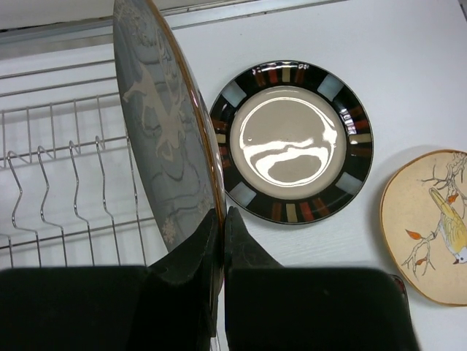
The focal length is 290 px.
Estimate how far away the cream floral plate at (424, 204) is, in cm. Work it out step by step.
Physical size ≈ 18.3 cm
Edge pixels: (423, 155), (423, 295)
Size in pixels = 295 − 155 = 140 px
Depth = focal length × physical size / size in pixels = 290 × 18.3 / 140 = 37.9 cm
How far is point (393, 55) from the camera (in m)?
0.44
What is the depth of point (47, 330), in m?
0.03
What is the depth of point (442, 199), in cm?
39.4
